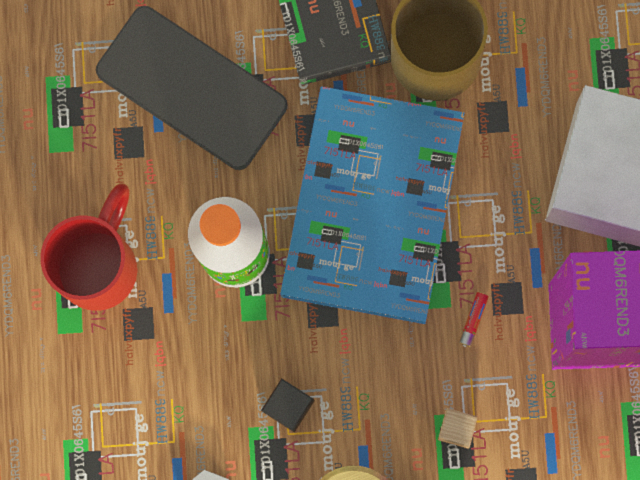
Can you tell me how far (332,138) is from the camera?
1670 mm

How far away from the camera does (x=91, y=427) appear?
1.667 m

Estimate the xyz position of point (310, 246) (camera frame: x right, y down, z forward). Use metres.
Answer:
(-0.008, 0.005, 1.658)

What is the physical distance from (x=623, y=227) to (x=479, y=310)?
13.9 cm

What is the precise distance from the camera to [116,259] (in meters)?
1.681

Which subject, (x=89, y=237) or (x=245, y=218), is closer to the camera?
(x=245, y=218)

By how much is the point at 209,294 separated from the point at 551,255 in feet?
0.924

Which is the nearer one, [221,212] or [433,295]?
[221,212]

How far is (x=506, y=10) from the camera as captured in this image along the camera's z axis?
5.591 ft

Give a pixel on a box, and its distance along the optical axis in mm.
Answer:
[596, 311], 1469 mm

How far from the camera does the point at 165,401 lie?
1668 millimetres

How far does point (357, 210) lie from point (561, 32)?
0.229 meters

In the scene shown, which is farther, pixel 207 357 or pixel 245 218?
pixel 207 357

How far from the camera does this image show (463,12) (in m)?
1.667

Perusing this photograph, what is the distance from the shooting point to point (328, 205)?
5.455 feet

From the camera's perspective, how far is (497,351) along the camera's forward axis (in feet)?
5.465

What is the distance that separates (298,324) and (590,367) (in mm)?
239

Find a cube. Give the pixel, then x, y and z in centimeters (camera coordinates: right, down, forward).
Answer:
(288, 405), at (-2.5, 13.2, 163.4)

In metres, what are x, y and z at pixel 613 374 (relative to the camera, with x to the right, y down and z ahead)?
(0.238, 0.109, 1.660)
